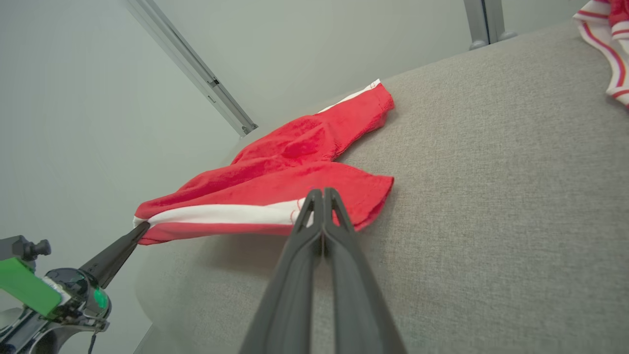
Q1. What's the distance to the spot at pixel (x=203, y=224) from the camera position? (Unit: m) Format: JSON
A1. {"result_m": 0.238}

Q2. Find the distance between the spot at pixel (x=238, y=105) and the camera. (Unit: m) Format: JSON
A2. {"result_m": 1.180}

Q3. Does the spot at pixel (x=236, y=319) appear deeper in the image than the spot at pixel (x=514, y=189)? Format: JSON
A3. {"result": true}

